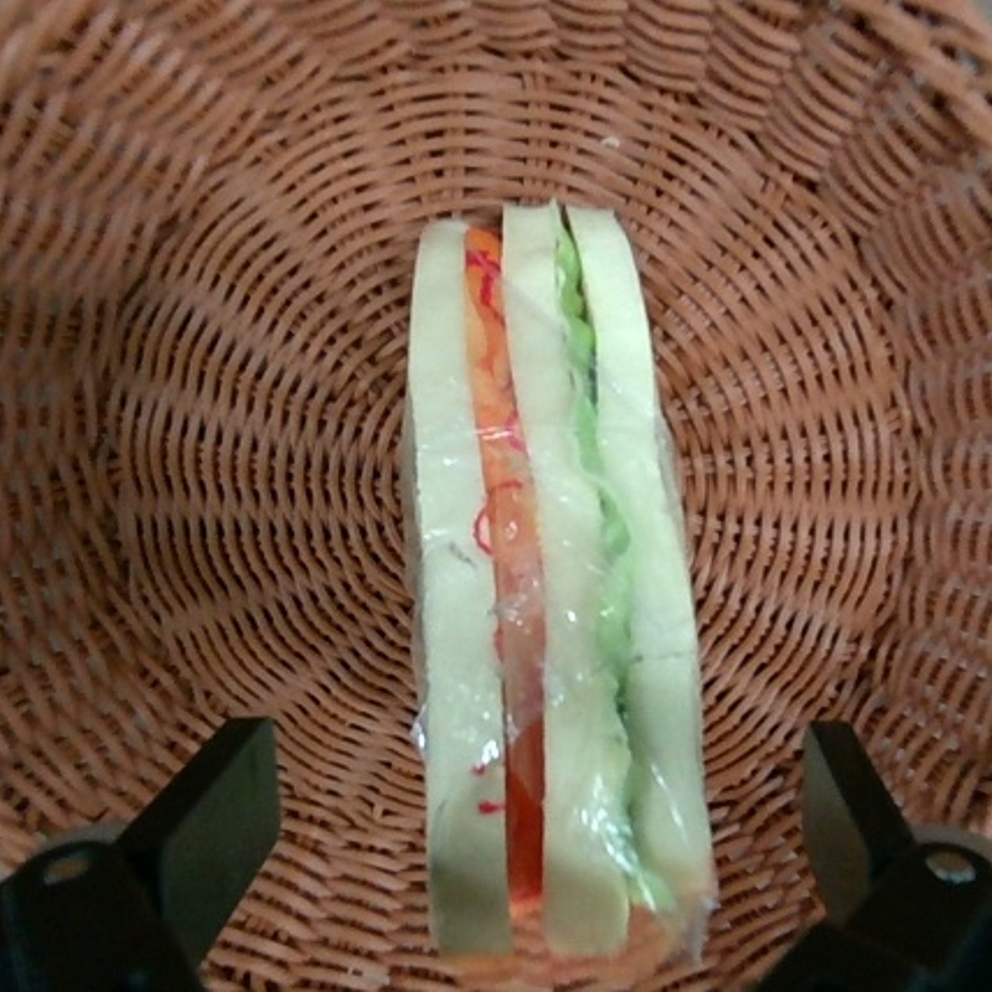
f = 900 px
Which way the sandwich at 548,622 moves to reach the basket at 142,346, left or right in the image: left.
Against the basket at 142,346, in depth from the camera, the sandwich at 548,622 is closer.
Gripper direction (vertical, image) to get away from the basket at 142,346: down.
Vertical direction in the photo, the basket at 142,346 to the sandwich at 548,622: down.
